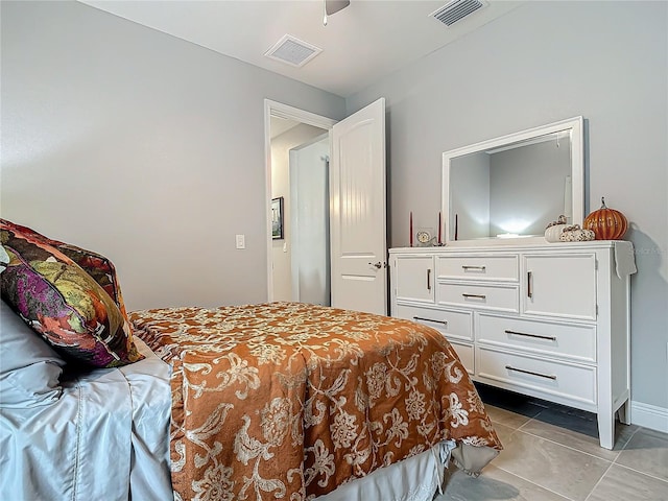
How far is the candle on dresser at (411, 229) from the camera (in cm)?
309.1
